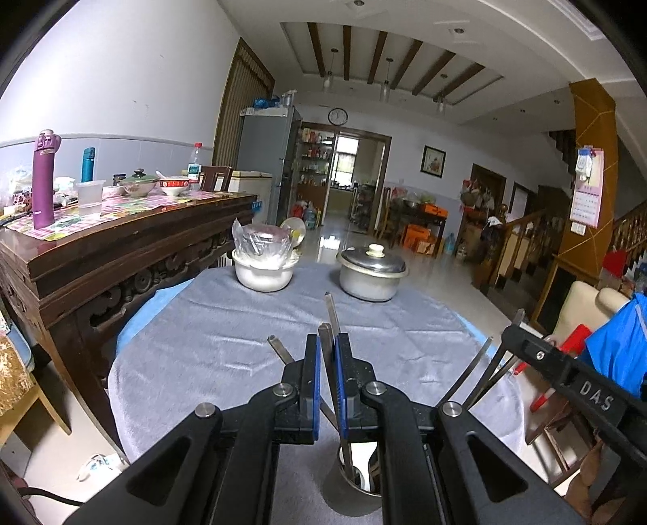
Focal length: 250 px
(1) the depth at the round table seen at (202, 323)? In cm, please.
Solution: 45.9 cm.
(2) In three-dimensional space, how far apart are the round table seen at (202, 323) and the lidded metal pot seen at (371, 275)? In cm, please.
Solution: 42.3 cm.
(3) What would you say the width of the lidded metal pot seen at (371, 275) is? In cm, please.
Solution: 19.5 cm.
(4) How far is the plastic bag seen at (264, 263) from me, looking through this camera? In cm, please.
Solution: 59.2 cm.
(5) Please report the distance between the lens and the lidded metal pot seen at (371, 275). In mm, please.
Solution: 638 mm.
